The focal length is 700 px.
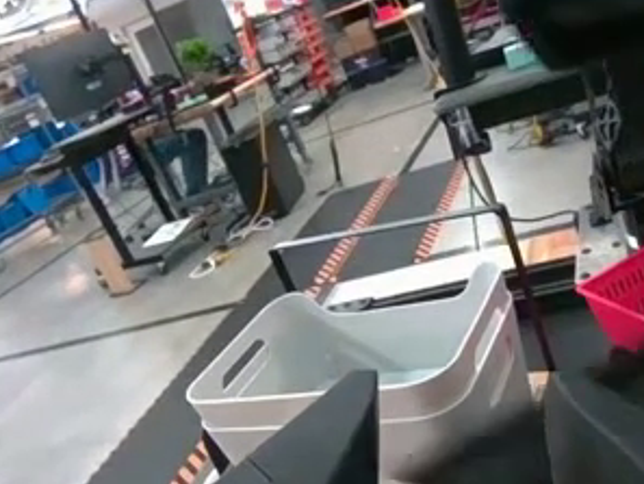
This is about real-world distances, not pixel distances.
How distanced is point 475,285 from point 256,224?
3818mm

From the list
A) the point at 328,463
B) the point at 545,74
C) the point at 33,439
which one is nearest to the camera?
the point at 328,463

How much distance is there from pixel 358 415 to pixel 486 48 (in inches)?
41.59

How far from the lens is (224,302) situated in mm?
3525

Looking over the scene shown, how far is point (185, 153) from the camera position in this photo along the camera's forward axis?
4.33 metres

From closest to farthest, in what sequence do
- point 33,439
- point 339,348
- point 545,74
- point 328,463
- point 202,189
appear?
point 328,463, point 339,348, point 545,74, point 33,439, point 202,189

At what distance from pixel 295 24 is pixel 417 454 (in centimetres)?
496.4

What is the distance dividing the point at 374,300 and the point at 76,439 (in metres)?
2.41

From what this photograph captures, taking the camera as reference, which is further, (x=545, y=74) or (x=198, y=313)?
(x=198, y=313)

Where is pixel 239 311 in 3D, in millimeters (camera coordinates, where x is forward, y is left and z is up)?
(3319, 373, -325)

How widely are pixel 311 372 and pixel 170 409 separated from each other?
2.33 m

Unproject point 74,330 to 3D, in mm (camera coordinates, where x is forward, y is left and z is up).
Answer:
(4029, 1351, -497)

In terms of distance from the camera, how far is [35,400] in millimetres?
3401

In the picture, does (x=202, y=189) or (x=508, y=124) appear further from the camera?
(x=202, y=189)

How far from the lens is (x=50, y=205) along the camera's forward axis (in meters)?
5.47

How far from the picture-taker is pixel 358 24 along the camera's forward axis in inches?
206.47

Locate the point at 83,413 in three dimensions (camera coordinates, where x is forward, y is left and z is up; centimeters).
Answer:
(304.6, 99.4, -72.5)

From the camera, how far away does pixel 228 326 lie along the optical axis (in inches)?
126.82

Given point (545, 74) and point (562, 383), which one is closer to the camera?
point (562, 383)

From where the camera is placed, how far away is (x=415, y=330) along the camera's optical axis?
19.85 inches

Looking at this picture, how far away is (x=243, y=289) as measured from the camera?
3.58m

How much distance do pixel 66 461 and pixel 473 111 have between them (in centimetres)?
232.3

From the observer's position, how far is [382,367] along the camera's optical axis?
21.10 inches
